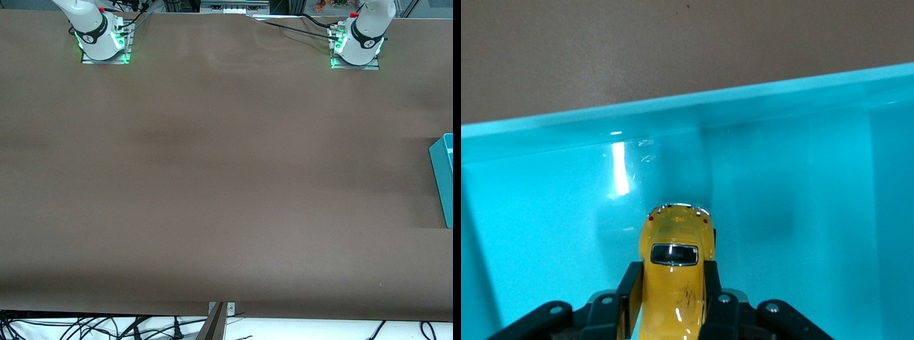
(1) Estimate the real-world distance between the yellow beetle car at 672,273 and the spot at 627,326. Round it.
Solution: 0.03 m
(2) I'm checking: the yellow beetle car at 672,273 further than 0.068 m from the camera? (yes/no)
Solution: yes
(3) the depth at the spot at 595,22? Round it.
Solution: 0.18 m
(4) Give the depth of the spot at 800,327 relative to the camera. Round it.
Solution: 0.10 m
